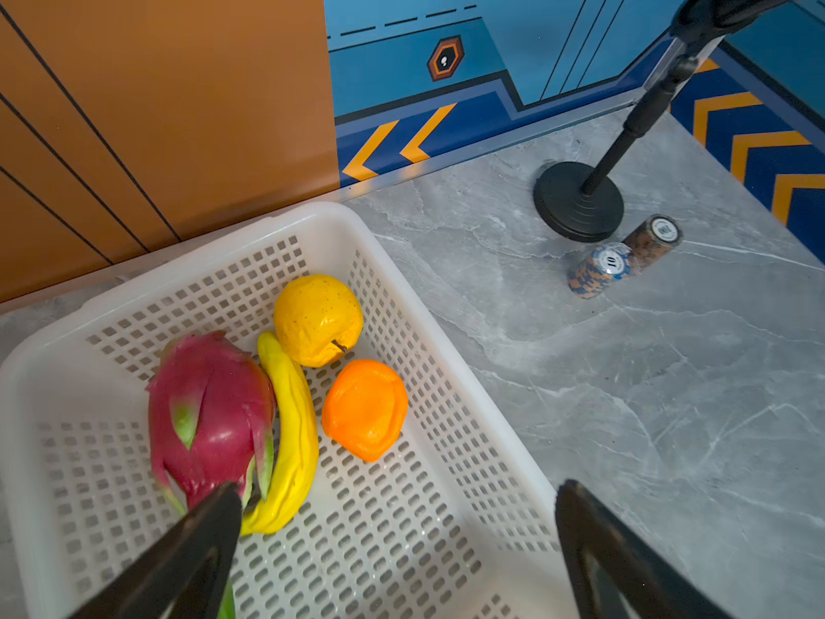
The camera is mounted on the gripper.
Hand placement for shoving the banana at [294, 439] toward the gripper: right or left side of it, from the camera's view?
left
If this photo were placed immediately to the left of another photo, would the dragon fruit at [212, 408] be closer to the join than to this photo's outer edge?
no
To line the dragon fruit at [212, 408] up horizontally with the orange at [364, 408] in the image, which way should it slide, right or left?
right
